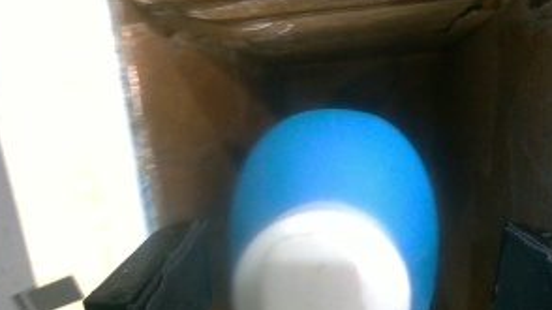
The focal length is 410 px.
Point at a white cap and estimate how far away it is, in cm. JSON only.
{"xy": [322, 294], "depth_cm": 7.3}
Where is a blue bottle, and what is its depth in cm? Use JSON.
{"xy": [335, 232], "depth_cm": 7.0}
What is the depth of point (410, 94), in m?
0.231
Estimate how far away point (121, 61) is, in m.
0.093
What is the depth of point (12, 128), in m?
0.291
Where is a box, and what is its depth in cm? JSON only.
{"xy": [472, 64], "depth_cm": 15.8}
